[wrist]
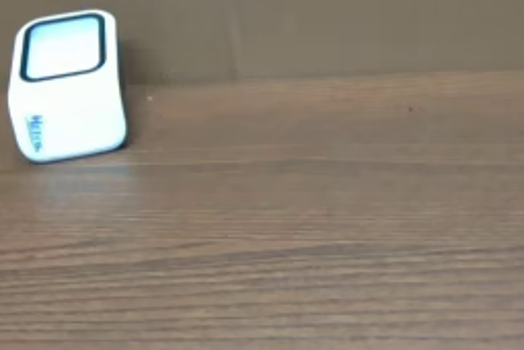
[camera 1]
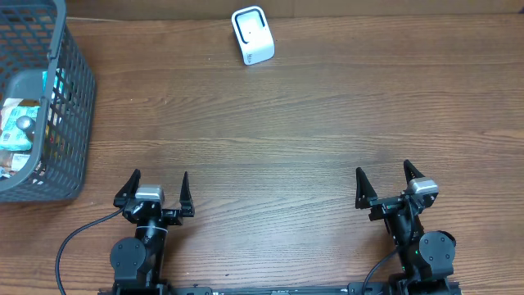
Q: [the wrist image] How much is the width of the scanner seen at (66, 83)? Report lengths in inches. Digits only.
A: 3.6
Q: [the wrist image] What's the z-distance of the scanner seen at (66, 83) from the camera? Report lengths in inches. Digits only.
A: 21.2
